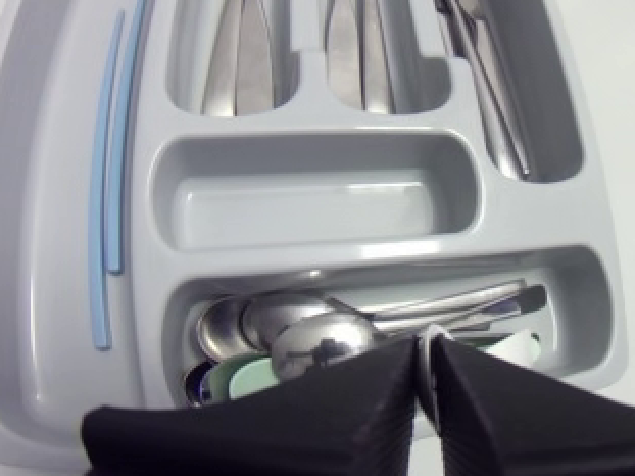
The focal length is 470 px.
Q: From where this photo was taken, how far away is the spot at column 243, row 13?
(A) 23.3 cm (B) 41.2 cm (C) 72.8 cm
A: A
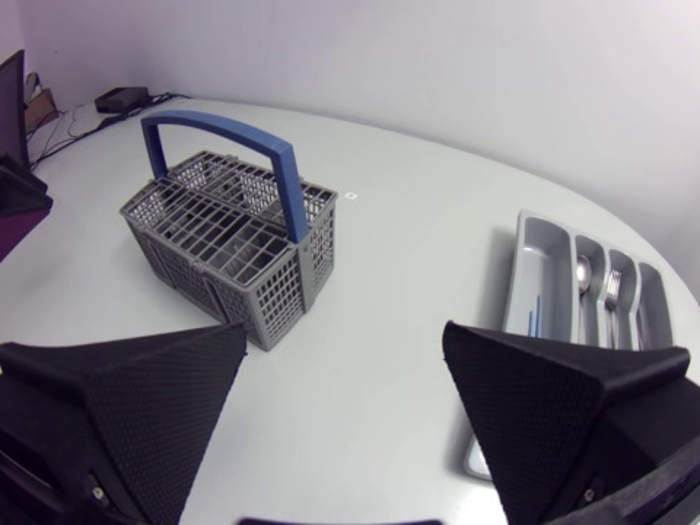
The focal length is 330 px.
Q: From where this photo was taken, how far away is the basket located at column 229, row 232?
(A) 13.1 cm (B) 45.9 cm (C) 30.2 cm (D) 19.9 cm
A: C
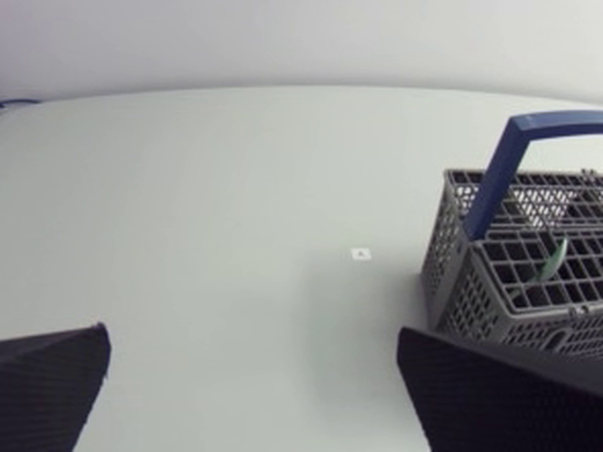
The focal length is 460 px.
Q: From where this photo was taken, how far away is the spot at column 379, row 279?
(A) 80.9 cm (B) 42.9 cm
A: B
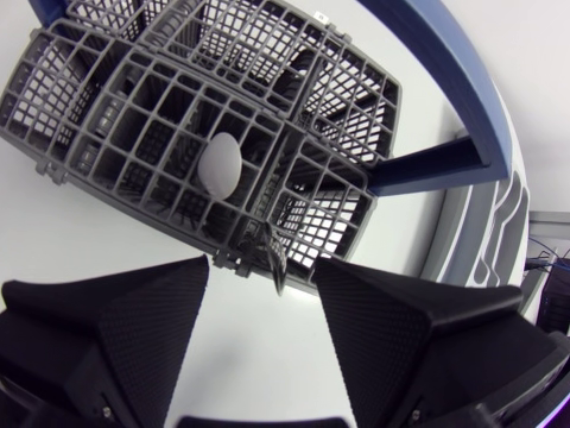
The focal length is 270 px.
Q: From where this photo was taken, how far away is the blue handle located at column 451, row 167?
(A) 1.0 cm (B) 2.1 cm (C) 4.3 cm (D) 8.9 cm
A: D
